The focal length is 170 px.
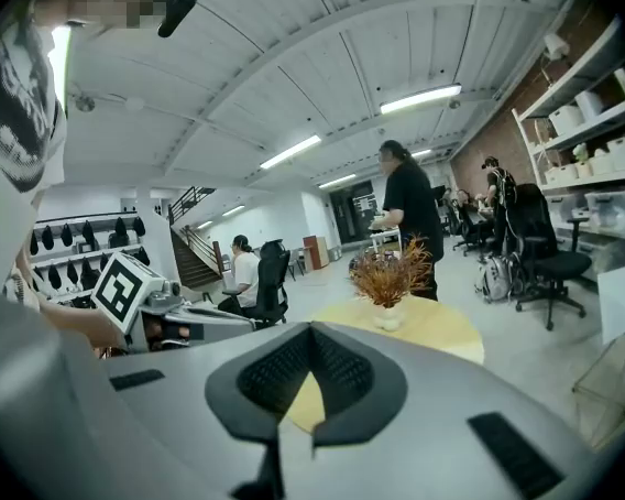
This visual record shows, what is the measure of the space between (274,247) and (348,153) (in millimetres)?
3517

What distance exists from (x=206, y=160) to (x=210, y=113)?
1391mm

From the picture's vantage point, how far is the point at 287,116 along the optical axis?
79.17 inches

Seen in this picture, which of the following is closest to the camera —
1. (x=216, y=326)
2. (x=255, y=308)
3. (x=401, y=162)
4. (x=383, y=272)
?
(x=216, y=326)

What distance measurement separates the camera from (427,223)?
0.891m

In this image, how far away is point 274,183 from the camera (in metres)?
4.478

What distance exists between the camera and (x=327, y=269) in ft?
14.514

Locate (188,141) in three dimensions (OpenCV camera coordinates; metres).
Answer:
(-1.677, -1.439, 1.645)

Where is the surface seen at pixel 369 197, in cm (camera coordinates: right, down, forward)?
(178.5, -162.4, 489.3)

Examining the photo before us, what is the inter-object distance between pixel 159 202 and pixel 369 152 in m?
9.707

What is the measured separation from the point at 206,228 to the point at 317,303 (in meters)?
5.460

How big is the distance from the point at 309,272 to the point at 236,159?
10.570 ft

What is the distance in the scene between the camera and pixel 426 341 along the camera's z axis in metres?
0.357

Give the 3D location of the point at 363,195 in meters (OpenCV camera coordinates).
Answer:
(1.618, -1.701, 4.922)

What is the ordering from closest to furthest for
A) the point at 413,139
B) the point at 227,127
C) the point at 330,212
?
1. the point at 227,127
2. the point at 413,139
3. the point at 330,212

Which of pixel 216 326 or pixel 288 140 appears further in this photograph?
pixel 288 140

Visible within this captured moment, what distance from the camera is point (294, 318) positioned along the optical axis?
7.156 ft

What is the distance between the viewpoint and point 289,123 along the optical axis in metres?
2.204

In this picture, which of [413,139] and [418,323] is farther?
[413,139]

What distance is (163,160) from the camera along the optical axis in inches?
78.35

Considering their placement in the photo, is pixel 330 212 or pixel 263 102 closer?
pixel 263 102

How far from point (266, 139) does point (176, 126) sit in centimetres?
146.6

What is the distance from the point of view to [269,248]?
1.495 metres
